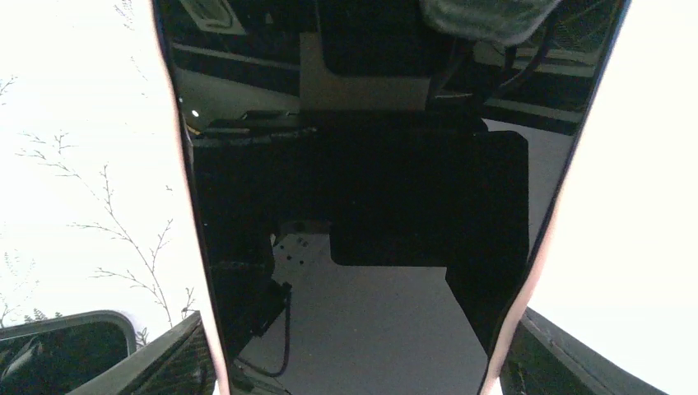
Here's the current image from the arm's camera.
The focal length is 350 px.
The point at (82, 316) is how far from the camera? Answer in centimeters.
15.2 centimeters.
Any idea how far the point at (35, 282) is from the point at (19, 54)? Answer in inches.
3.9 inches.
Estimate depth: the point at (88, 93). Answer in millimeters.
164 millimeters.
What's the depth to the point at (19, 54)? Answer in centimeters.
15.1 centimeters.
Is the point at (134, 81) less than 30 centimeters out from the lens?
Yes.
